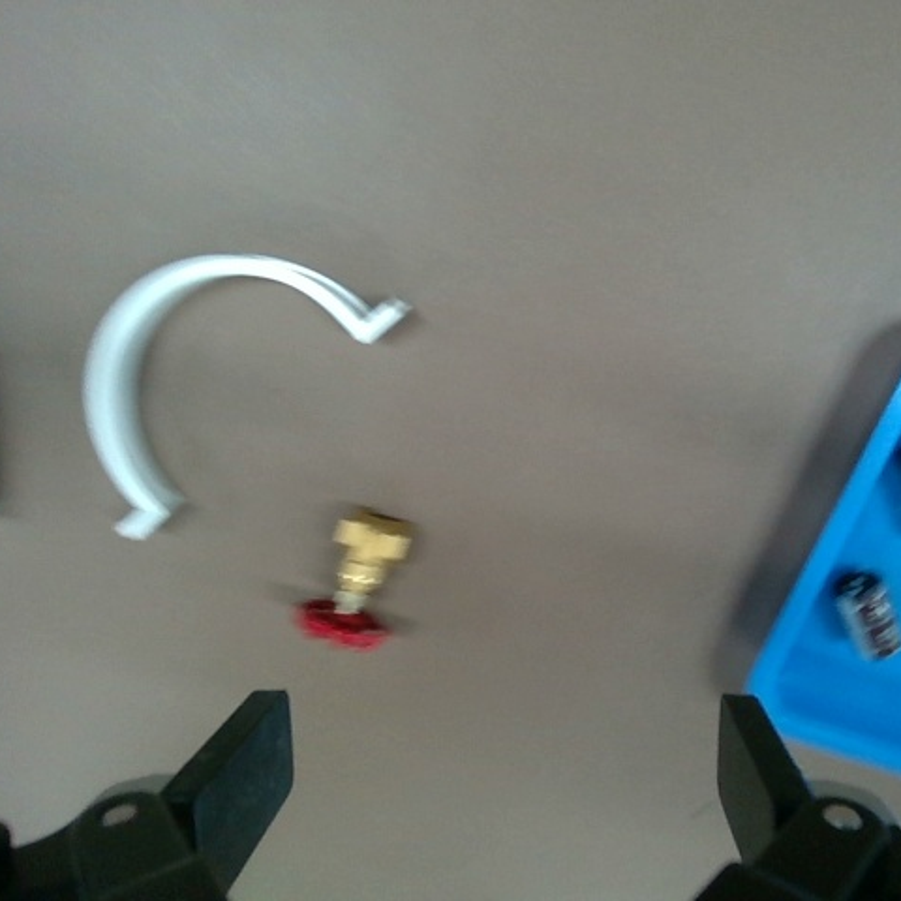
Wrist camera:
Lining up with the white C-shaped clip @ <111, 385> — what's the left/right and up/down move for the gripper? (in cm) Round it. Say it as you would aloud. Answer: left: twenty-two centimetres / up: eight centimetres
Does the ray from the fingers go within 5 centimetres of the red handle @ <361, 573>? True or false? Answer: false
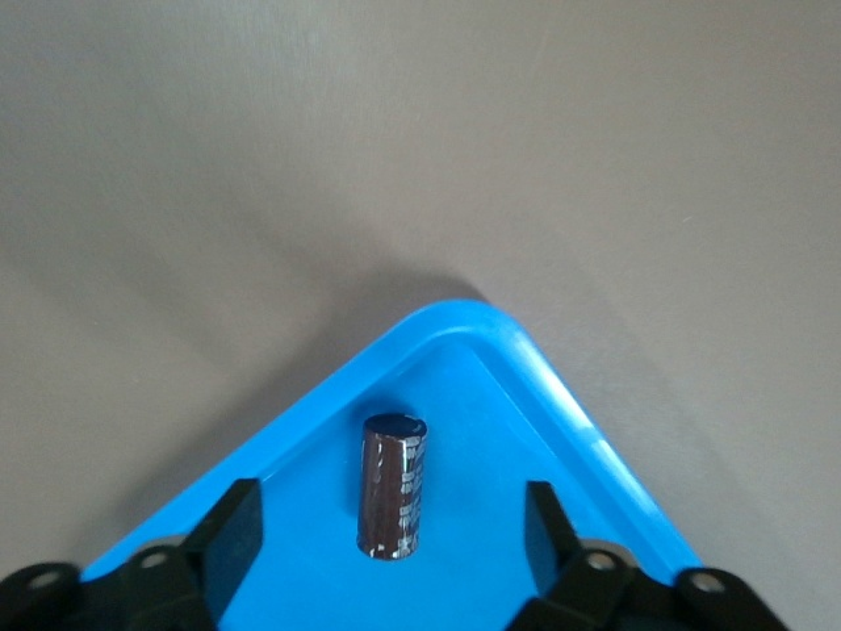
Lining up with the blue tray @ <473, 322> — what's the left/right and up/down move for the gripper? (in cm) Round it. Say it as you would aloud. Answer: right: three centimetres / up: six centimetres
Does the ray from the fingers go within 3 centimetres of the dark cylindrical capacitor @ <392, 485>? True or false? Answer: true
